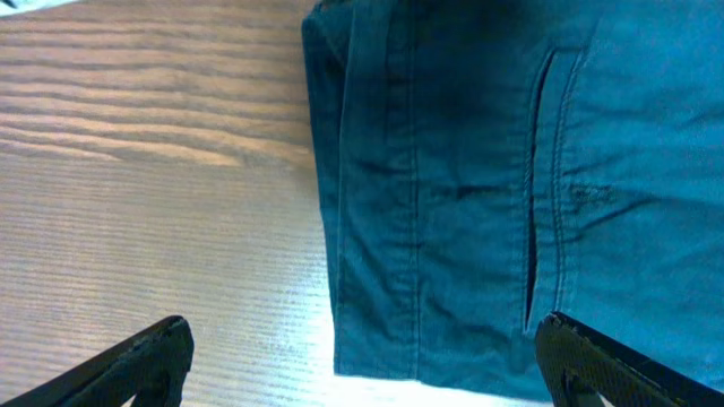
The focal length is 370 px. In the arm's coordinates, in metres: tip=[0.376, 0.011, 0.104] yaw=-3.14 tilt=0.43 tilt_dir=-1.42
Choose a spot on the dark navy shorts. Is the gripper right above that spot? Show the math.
Dark navy shorts: pixel (518, 117)
Where the gripper would land: (376, 258)
Offset right in the picture ≈ 0.077 m
Offset up in the picture ≈ 0.080 m
Picture right, in the arm's axes = (cos(yaw), sin(yaw)) = (cos(-3.14), sin(-3.14)) = (-1.000, -0.002)
Picture up, in the arm's axes = (-sin(yaw), cos(yaw)) = (0.002, -1.000)
Move = offset right · picture right + offset up · picture up = 0.077 · (-1.000, -0.002) + 0.080 · (0.002, -1.000) = (-0.077, -0.080) m
Goal = tip + move = (0.376, 0.011) + (-0.077, -0.080) = (0.299, -0.069) m
Length of the move = √((-0.077)² + (-0.080)²) = 0.111 m
Lined up (within 0.02 m)? 0.111 ≥ 0.02, so no
